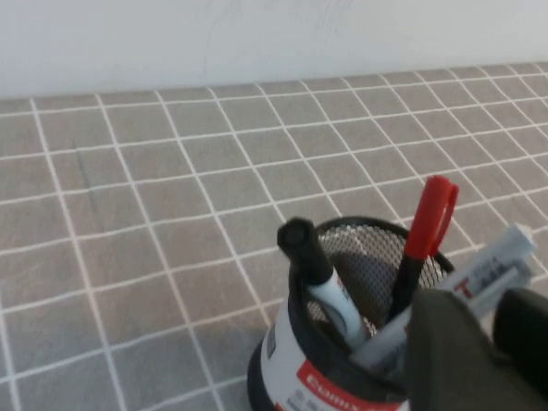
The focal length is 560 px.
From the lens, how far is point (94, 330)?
12.71 inches

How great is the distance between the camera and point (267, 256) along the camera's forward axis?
394mm

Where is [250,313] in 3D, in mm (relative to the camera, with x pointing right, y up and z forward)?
(-15, -69, 357)

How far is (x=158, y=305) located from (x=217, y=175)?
0.13 meters

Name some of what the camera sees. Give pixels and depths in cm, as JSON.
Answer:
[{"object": "grey marker", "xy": [488, 268], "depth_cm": 24.2}, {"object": "holder", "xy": [340, 370], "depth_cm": 23.7}]

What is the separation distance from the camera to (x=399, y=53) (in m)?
0.60

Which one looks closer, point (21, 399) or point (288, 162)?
point (21, 399)

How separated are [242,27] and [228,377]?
29.8cm

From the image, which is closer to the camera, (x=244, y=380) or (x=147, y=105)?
(x=244, y=380)

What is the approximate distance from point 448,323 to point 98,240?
0.31 meters

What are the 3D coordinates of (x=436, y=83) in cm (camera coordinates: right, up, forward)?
(17.8, 13.4, 62.6)

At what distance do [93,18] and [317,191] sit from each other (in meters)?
0.21

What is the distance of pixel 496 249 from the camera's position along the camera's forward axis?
0.24 m

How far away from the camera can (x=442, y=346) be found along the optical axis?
86 mm

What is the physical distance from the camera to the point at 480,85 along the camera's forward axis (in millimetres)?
648

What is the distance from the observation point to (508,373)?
10.6cm

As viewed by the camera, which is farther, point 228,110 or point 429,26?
point 429,26

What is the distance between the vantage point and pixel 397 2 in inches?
21.33
